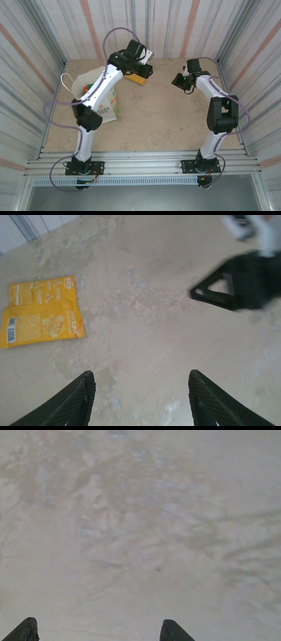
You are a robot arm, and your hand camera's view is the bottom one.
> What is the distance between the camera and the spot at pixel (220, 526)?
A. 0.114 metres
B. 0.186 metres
B
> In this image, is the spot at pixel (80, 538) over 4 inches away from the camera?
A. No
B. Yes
B
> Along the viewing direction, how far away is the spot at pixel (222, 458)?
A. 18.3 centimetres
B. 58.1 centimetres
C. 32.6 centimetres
A
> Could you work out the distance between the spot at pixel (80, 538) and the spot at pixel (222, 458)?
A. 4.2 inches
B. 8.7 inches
A
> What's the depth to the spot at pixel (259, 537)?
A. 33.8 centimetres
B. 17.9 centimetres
B
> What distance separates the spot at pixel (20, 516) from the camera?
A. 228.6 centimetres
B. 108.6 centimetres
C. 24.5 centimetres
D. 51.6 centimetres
C
